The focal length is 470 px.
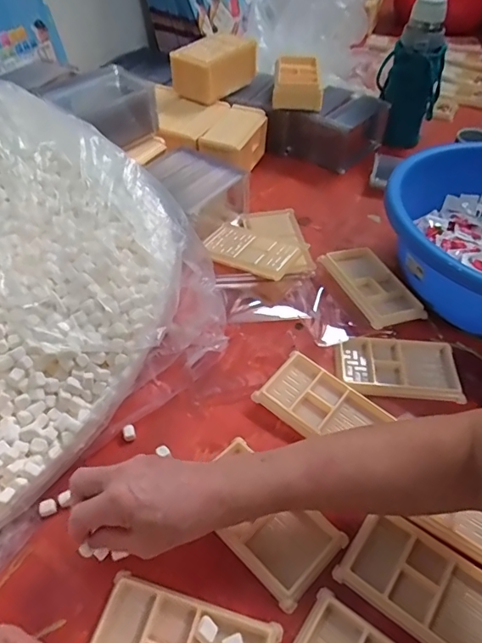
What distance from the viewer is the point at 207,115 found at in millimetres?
833

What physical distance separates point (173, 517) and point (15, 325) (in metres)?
0.248

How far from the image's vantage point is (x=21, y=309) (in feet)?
1.521

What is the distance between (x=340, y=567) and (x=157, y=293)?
1.011 feet

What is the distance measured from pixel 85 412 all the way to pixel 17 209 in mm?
222

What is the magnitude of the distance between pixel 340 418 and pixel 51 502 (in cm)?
29.0

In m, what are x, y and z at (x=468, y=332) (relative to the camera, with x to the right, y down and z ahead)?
(0.275, 0.013, 0.572)

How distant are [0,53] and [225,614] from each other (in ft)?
2.589

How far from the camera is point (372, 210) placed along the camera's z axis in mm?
751

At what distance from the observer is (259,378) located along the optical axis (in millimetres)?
526

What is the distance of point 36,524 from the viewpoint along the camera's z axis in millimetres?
423

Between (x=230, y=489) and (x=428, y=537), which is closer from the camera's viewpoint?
(x=230, y=489)

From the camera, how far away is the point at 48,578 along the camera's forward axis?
38.8 cm

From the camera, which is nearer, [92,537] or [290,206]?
[92,537]

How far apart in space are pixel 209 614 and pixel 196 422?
17.5cm

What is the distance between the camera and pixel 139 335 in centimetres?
48.5

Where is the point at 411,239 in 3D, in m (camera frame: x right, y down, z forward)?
(0.189, -0.091, 0.526)

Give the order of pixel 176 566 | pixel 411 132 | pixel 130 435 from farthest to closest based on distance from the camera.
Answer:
1. pixel 411 132
2. pixel 130 435
3. pixel 176 566

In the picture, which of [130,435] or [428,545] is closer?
[428,545]

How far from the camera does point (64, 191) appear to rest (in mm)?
527

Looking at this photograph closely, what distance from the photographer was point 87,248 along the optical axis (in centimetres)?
49.6

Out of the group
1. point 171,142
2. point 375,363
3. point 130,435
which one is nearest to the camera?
point 130,435

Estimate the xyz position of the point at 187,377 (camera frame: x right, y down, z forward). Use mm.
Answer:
(-61, 62, 533)
